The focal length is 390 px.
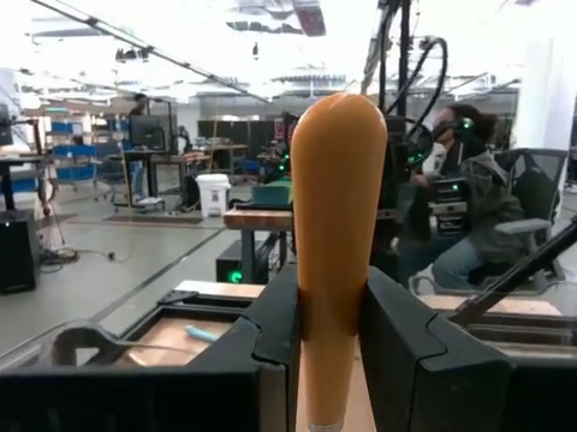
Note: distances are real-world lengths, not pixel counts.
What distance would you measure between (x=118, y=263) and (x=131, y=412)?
3953 millimetres

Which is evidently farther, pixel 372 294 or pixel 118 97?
pixel 118 97

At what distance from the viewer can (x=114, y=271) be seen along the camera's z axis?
3387 mm

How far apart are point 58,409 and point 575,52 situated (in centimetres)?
561.1

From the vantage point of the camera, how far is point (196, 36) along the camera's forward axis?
511.5 cm

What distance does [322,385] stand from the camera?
0.333 ft

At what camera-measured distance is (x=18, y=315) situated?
2.595 m

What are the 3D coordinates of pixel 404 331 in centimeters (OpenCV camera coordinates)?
(2.0, 2.0, 6.7)

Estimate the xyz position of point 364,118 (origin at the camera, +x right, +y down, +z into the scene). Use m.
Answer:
(0.014, -0.018, 0.071)

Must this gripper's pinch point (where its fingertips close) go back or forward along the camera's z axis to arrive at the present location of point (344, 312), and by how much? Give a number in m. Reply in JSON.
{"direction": "back", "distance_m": 0.020}

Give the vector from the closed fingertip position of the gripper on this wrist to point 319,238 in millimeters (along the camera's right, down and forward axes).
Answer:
(-4, -15, -28)

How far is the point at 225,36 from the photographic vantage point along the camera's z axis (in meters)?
5.111

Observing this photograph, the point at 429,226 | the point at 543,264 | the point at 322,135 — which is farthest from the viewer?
the point at 543,264

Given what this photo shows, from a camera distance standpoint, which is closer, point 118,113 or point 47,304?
point 47,304

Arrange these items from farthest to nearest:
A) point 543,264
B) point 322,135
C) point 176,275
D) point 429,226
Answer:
point 176,275
point 543,264
point 429,226
point 322,135

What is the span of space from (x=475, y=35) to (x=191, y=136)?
12.744ft

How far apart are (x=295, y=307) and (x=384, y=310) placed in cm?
1.8

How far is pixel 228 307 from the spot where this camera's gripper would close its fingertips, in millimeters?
634

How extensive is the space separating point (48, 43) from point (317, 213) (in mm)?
6129

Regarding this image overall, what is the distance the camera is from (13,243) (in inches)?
116.94

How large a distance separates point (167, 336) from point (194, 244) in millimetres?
3652

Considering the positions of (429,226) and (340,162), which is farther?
(429,226)

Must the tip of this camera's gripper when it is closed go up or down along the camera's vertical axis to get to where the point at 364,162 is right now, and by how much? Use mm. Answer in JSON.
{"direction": "up", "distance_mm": 30}

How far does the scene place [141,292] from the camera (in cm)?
296.8

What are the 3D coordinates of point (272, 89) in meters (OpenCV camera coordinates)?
(-0.218, -1.716, 5.278)

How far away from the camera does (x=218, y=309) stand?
0.705m

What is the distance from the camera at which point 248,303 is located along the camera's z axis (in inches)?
28.71
